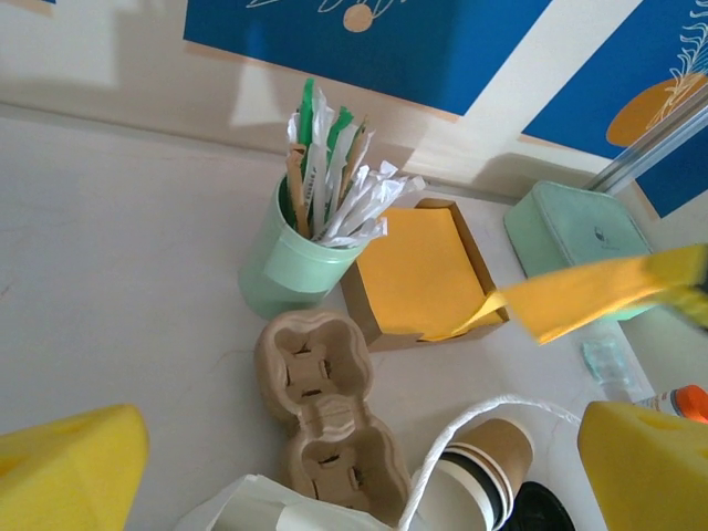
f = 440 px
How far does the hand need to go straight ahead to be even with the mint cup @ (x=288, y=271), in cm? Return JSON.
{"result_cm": 31.1}

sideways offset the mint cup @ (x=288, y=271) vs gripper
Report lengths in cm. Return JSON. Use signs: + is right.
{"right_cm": -6.9}

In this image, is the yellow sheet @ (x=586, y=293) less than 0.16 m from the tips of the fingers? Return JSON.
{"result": false}

